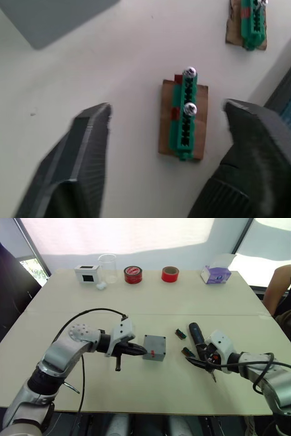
From the viewpoint of this photo, the green screw holder at 184,114 is 0.128 metres away.
Measured in 3D, the distance from the green screw holder at 184,114 to the spot at 162,16 is 0.075 metres.
The actual distance between the spot at 262,92 and the spot at 89,66 is close to 0.109 metres.
The spot at 81,17 and the spot at 53,64 are 0.036 metres apart.
